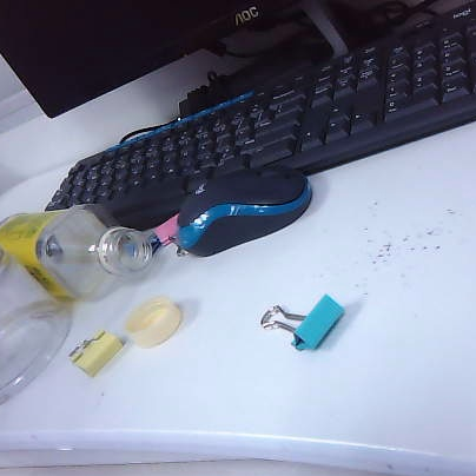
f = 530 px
the blue mouse at pixel <238, 206>_width (centimetres):
5
Distance (the black keyboard at pixel <408, 87>, the blue mouse at pixel <238, 206>) (centimetres):
14
true length of the blue mouse at pixel <238, 206> (centimetres):
9
